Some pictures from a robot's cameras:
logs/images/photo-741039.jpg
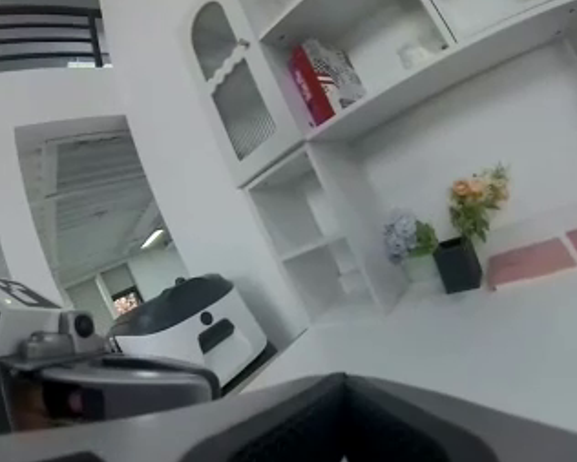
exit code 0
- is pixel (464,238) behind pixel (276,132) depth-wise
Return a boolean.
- false
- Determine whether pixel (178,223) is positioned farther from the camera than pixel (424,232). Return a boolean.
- true
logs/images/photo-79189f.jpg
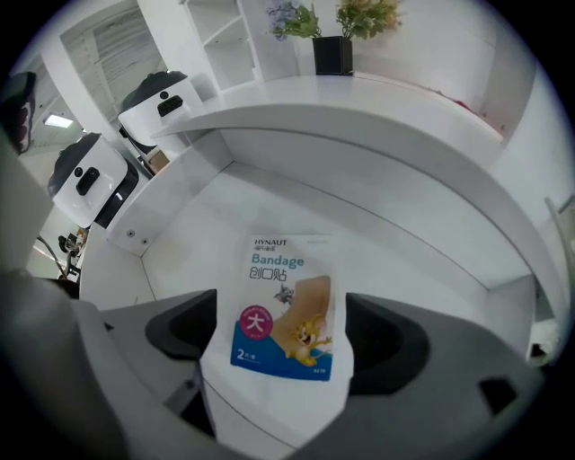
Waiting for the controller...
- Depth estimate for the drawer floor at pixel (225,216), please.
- about 20.6 cm
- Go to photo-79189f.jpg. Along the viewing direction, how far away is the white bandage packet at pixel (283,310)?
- about 13.1 cm
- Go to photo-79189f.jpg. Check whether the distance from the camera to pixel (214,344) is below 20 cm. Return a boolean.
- true
